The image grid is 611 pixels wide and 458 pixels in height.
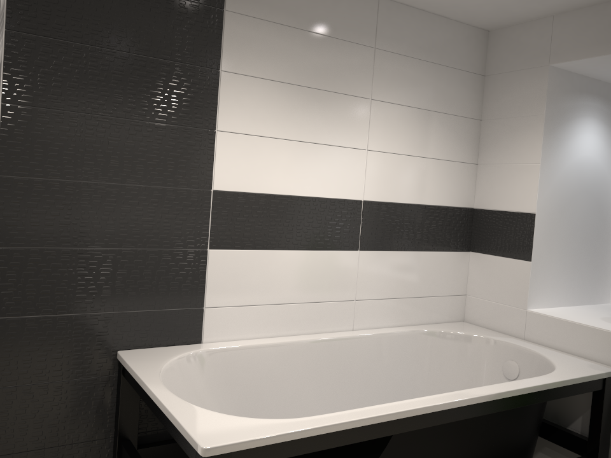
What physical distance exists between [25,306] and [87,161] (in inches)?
25.1

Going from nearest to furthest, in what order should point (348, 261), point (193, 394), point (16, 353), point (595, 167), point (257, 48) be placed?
point (16, 353) < point (193, 394) < point (257, 48) < point (348, 261) < point (595, 167)

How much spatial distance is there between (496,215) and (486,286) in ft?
1.45

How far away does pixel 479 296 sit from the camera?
3551mm

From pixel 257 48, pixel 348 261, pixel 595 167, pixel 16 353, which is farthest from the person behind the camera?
pixel 595 167

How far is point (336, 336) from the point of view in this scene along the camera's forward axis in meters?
3.02

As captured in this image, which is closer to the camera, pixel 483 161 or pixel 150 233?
pixel 150 233

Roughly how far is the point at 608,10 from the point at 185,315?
263 cm

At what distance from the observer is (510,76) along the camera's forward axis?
133 inches

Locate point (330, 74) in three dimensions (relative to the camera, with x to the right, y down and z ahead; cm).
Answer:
(13, -81, 293)

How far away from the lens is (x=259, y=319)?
285 cm

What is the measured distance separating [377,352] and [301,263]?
2.25 ft

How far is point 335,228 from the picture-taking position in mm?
3045

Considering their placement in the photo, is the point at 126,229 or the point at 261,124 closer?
the point at 126,229

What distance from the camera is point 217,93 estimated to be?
8.58ft

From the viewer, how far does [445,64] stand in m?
3.36

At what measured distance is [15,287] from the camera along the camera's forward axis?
2.24m

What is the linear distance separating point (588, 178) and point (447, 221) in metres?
0.90

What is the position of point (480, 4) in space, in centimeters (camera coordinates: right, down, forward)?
(97, -124, 308)

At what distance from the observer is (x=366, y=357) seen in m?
3.11

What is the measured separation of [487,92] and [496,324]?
1.44 metres

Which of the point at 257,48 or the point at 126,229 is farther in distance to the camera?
the point at 257,48

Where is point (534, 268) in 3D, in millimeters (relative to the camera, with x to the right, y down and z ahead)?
(1317, 225, 3262)
